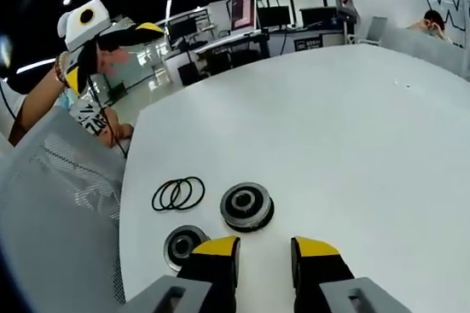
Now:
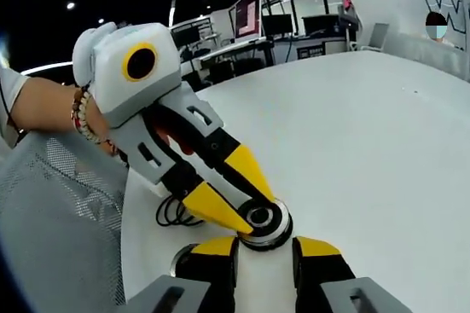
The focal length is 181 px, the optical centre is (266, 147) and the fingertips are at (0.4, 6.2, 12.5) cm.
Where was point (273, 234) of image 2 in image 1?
[256, 216]
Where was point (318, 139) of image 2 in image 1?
[308, 130]
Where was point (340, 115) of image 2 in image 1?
[331, 107]
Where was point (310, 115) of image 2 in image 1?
[302, 107]
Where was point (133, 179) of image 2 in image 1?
[130, 167]
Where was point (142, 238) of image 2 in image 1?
[139, 223]
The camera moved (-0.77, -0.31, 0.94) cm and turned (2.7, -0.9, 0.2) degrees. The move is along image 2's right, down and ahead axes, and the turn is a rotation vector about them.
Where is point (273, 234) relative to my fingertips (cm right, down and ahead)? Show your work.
Same point in image 1: (256, 216)
Lens distortion: too large to triangulate
Estimated depth ≈ 11.3 cm
Right of the camera ≈ 0.5 cm
Down from the camera ≈ 6.0 cm
Offset = (right, down, depth) - fingertips = (0.5, 6.0, 11.3) - (0.4, 6.2, 12.5) = (0.1, -0.2, -1.2) cm
Would the fingertips close on that exact spot? yes
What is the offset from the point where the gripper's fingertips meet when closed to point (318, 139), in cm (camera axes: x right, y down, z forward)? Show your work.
Same point in image 1: (308, 130)
Lens distortion: small
Corrected for the turn = (308, 130) rotated by (-2.7, 0.9, -0.2) degrees = (311, 138)
Parallax in x = 311 - 318 = -7 px, too small to triangulate
Estimated depth ≈ 21.9 cm
Right of the camera ≈ 6.5 cm
Down from the camera ≈ -1.0 cm
Offset = (right, down, depth) - fingertips = (6.5, -1.0, 21.9) - (0.4, 6.2, 12.5) = (6.1, -7.2, 9.4) cm
Would the fingertips close on that exact spot? no
